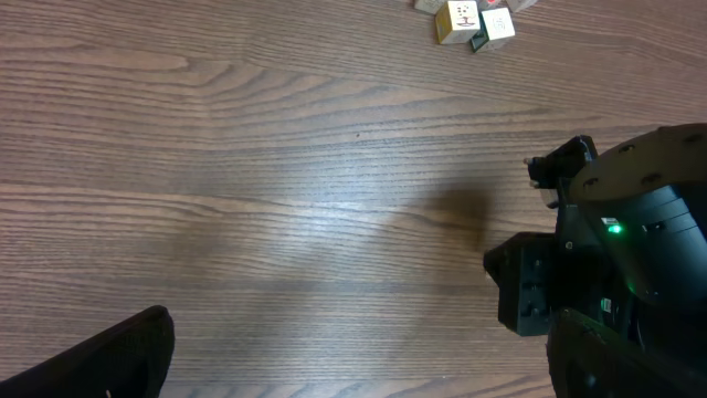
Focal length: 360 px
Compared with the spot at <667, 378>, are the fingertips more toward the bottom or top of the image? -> The fingertips are closer to the top edge than the spot at <667, 378>.
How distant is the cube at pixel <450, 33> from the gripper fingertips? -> 13.1 inches in a straight line.
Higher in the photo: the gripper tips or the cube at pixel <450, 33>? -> In the photo, the cube at pixel <450, 33> appears higher than the gripper tips.
